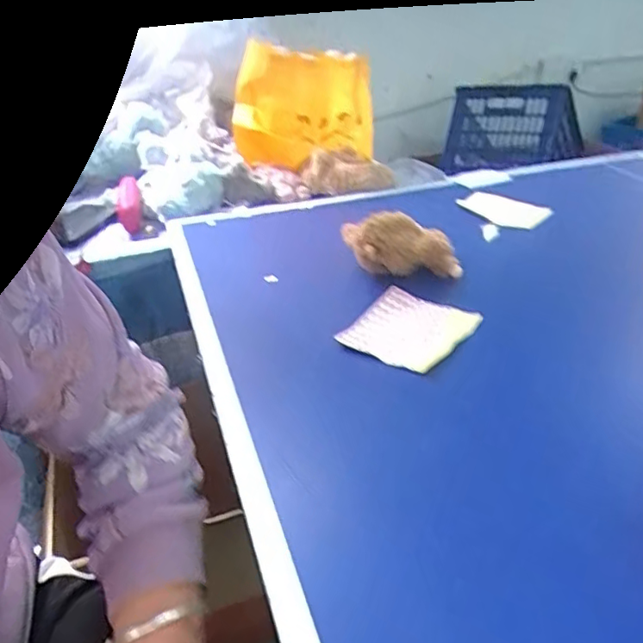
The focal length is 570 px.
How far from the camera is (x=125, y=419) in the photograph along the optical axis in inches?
15.16

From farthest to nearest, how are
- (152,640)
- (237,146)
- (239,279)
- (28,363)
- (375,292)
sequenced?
(237,146), (239,279), (375,292), (152,640), (28,363)

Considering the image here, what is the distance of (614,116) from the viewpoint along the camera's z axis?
72.46 inches

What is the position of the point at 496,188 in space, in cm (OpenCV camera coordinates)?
(28.1, -21.3, 90.4)

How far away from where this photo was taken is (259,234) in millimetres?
761

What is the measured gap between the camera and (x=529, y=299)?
2.505 feet

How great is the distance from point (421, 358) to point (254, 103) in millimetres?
588

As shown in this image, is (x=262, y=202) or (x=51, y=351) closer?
(x=51, y=351)

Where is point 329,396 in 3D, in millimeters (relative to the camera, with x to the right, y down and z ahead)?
(7, 69, 517)

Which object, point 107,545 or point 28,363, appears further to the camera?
point 107,545

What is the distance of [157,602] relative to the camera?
34.7cm

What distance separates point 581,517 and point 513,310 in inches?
11.43

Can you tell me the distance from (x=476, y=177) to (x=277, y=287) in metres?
0.463

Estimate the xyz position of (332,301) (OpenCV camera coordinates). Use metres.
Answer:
(0.011, -0.021, 0.594)

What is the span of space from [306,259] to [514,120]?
99.2 cm

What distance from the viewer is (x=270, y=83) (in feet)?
2.841

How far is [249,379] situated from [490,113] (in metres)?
1.195

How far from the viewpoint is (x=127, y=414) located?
38.5cm

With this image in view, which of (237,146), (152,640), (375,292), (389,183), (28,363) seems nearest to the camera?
(28,363)

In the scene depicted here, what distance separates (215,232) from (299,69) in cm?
28.1

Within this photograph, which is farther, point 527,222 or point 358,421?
point 527,222

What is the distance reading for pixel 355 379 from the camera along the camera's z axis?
0.510m

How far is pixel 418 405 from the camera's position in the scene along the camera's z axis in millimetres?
486
